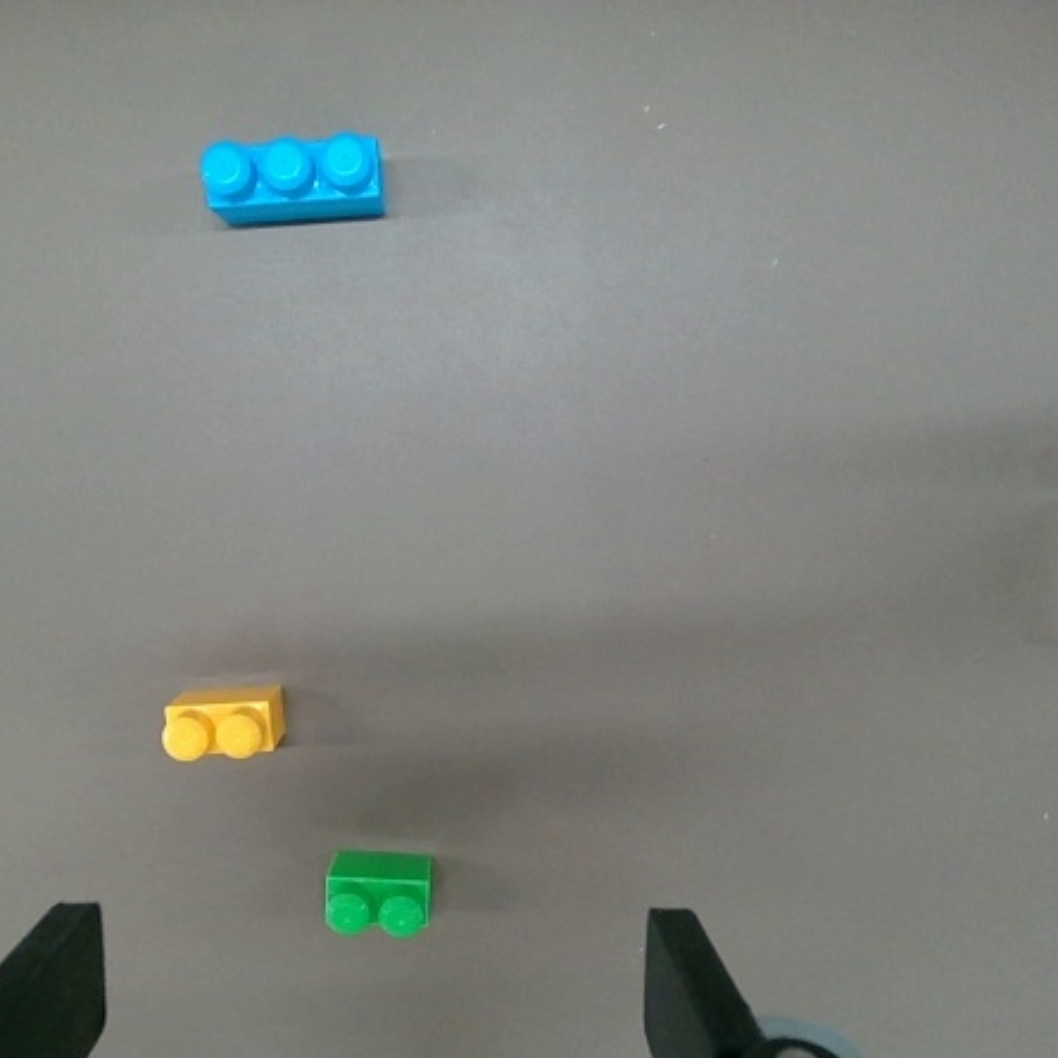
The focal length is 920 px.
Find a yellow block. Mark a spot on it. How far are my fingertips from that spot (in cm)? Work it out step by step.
Where the fingertips would meet: pixel (379, 929), depth ≈ 16.4 cm
Yellow block: pixel (224, 723), depth ≈ 52.8 cm
Forward = object depth − fingertip depth = 52.8 − 16.4 = 36.4 cm
Right of the fingertips ≈ -11.2 cm
Down from the fingertips ≈ 2.0 cm
Straight-line distance = √(forward² + right² + down²) = √(36.4² + (-11.2)² + 2.0²) = 38.1 cm
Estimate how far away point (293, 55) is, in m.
0.519
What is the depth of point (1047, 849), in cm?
58.1
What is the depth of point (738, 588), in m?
0.560
